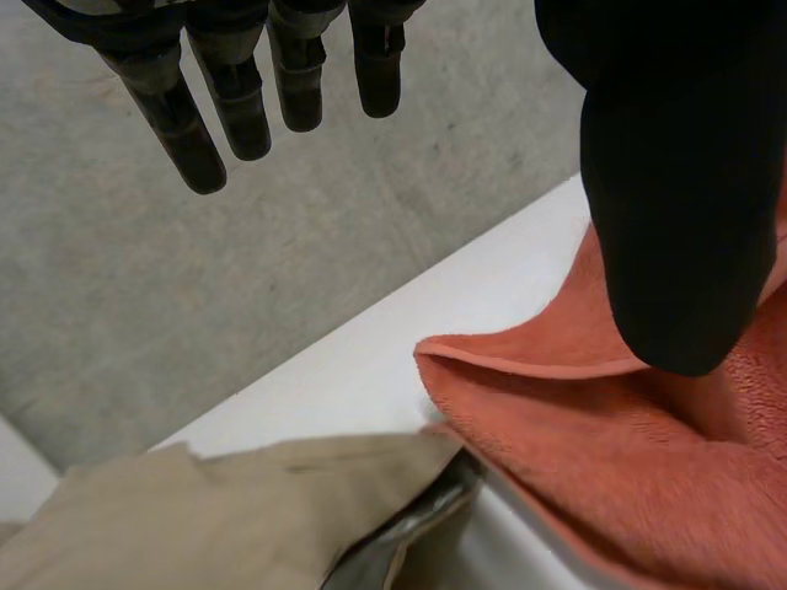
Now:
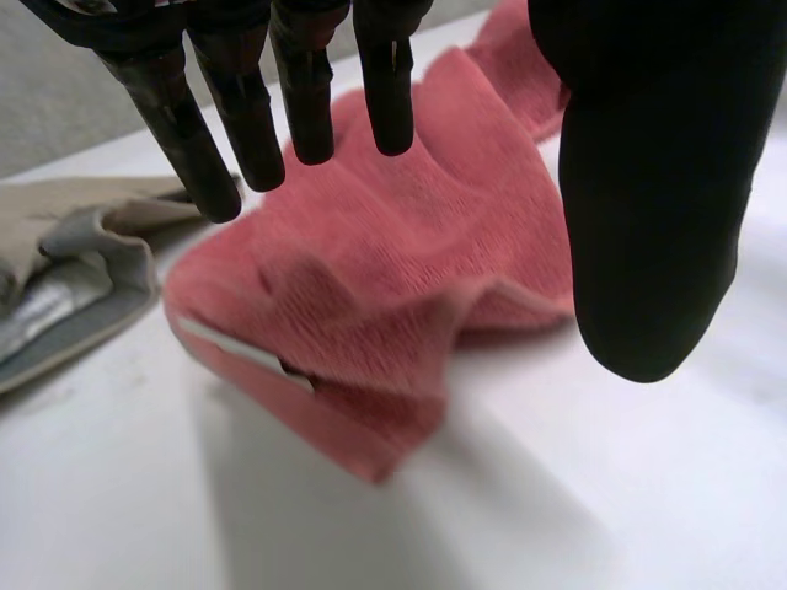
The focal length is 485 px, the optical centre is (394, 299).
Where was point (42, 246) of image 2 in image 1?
out of view
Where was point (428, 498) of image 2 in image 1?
out of view
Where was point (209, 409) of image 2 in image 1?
out of view
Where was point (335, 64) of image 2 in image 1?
[488, 234]
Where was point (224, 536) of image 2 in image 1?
out of view
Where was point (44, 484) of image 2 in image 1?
out of view
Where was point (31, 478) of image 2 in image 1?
out of view
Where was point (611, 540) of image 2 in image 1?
out of view
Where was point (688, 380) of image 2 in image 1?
out of view
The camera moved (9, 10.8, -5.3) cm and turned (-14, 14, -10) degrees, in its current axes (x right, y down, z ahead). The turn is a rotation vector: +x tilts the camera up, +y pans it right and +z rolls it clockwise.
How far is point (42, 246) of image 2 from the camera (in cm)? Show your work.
Same point in image 1: out of view, so can't triangulate
Depth ≈ 26.9 cm
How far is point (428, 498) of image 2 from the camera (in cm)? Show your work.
Same point in image 1: out of view, so can't triangulate
Depth ≈ 18.5 cm
